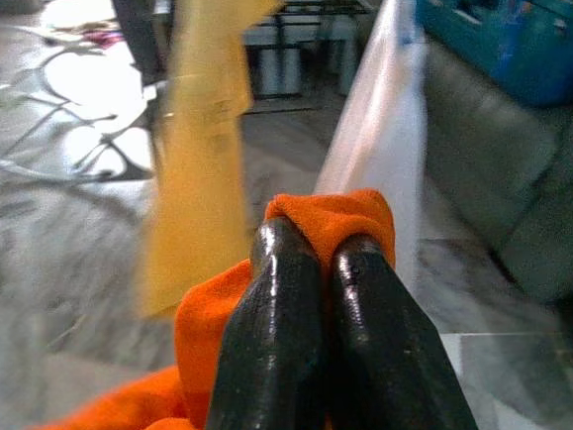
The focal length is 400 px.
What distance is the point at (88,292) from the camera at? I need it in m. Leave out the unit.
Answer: 0.947
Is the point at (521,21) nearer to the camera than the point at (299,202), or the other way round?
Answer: point at (299,202)
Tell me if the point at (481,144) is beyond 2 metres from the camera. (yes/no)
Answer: no
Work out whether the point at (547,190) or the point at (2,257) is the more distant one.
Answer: point at (2,257)
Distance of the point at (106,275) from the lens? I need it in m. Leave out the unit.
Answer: 0.983
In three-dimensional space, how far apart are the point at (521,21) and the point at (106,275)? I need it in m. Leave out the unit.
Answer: 1.081
